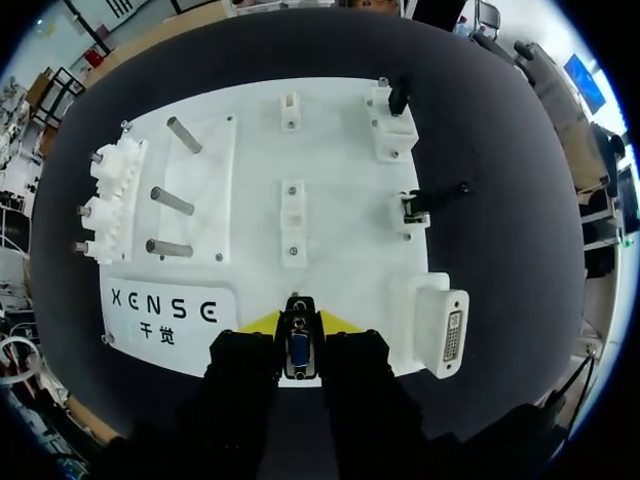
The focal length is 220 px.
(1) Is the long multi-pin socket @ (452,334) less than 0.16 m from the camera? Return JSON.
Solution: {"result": true}
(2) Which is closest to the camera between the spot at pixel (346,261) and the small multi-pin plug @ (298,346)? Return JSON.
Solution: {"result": "small multi-pin plug @ (298,346)"}
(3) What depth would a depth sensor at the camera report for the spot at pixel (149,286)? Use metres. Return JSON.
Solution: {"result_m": 0.132}
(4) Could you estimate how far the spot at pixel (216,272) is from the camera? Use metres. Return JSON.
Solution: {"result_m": 0.139}
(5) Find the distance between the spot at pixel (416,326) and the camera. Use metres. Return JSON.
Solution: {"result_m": 0.109}
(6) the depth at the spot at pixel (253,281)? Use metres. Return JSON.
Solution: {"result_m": 0.139}
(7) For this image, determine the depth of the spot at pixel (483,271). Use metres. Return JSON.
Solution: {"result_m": 0.154}
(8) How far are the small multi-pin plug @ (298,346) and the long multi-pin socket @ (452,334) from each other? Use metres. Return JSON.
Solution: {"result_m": 0.073}
